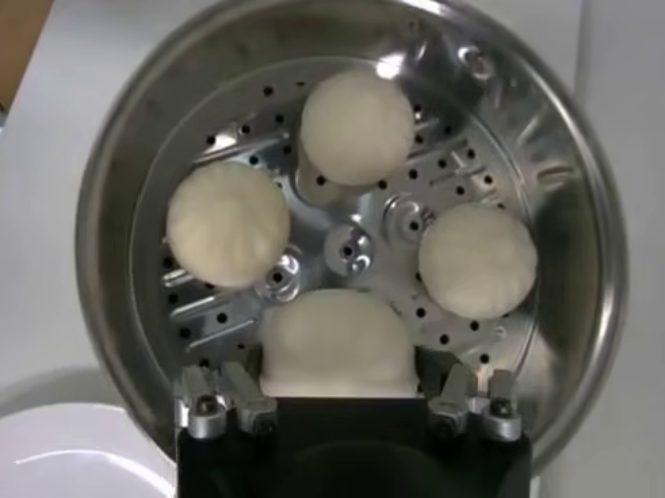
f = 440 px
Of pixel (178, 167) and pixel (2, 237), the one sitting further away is pixel (2, 237).
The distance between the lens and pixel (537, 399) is 24.3 centimetres.
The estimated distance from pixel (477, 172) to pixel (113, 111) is 23.8 centimetres.
